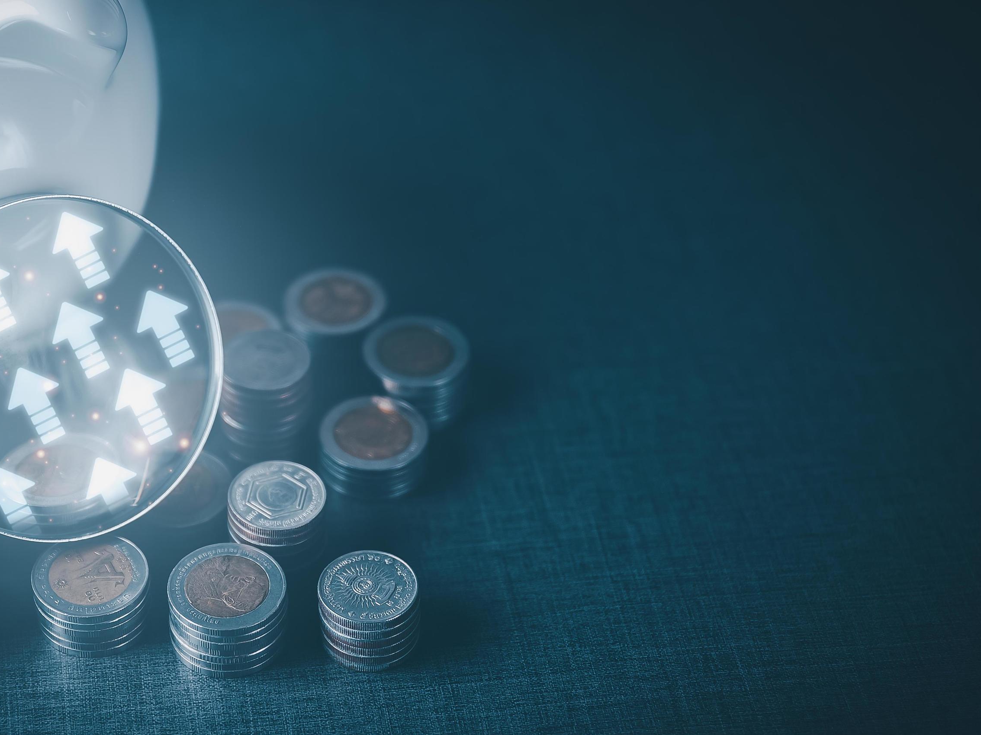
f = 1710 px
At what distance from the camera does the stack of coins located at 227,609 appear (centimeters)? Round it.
Estimated at 36 centimeters.
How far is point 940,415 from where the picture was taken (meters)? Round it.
It's about 0.41 meters away.
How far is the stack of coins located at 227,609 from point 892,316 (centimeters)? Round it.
Roughly 20 centimeters in a straight line.
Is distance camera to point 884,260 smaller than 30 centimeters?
no
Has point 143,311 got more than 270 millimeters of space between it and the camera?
yes
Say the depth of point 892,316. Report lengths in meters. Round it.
Roughly 0.44 meters from the viewpoint.
